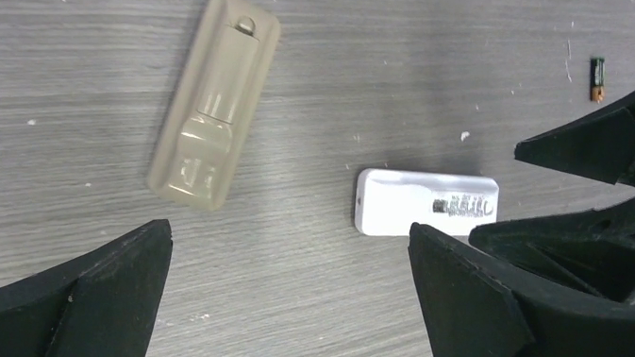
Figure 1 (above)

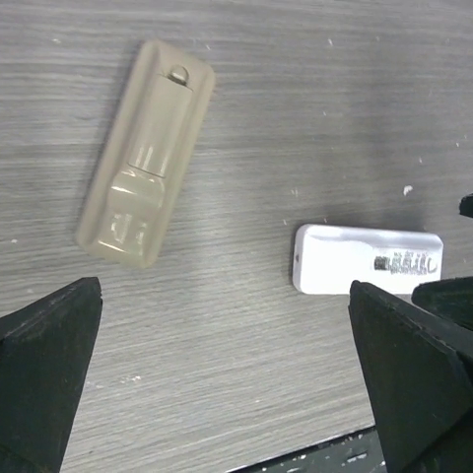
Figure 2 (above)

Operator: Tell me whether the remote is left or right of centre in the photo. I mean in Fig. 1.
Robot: right
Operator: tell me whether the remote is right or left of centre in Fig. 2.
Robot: right
